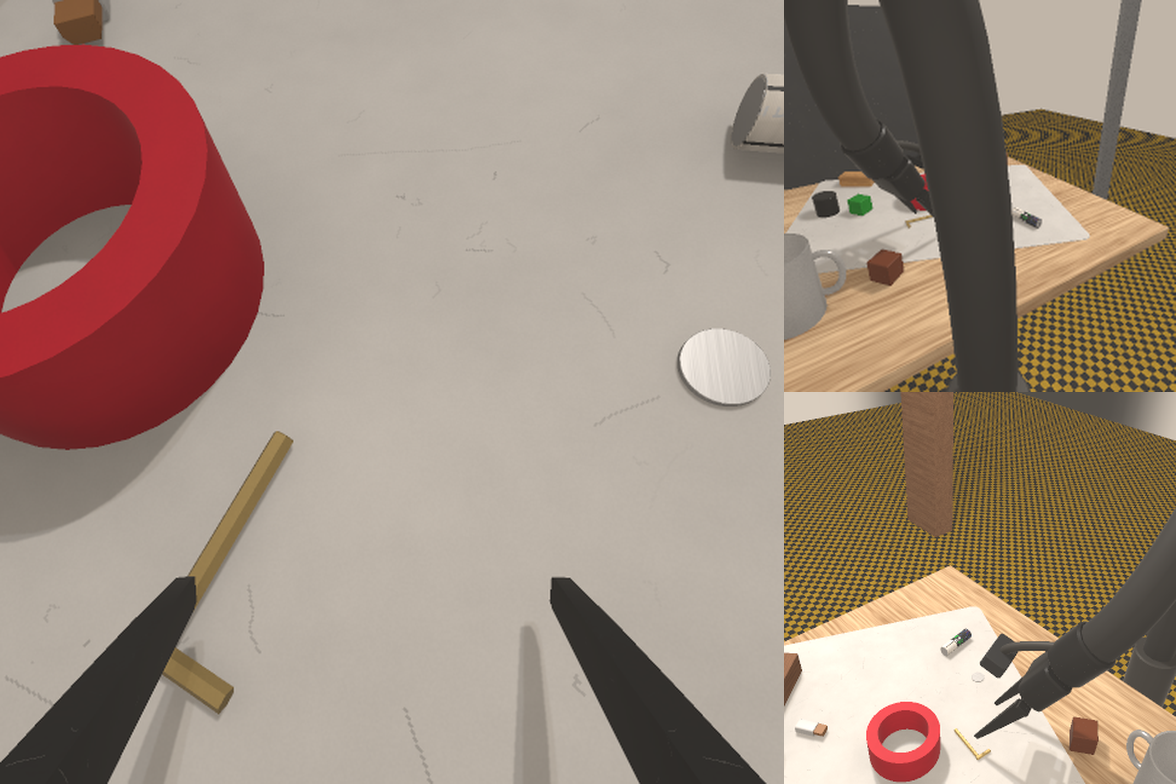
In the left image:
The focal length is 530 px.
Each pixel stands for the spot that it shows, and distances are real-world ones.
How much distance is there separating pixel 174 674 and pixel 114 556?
3.8cm

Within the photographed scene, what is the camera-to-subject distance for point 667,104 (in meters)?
0.189

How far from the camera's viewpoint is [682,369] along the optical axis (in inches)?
5.90

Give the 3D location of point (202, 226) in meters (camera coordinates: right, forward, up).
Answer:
(-0.047, 0.130, 0.041)

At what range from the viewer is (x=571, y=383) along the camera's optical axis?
15.3 centimetres

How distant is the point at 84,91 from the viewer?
5.74 inches

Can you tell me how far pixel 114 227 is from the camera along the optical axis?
0.618 feet

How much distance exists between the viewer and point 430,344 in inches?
6.33

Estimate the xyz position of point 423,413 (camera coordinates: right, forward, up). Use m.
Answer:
(0.009, 0.153, -0.006)

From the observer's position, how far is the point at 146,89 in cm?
14.3

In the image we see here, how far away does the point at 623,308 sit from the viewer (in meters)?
0.160

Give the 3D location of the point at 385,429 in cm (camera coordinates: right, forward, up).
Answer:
(-0.2, 15.2, -1.1)

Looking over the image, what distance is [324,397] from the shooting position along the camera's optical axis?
0.515ft

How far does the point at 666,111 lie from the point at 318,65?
0.426 feet

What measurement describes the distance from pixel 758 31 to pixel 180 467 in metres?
0.250

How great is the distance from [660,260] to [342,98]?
0.130m

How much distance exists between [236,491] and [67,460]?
5.4cm
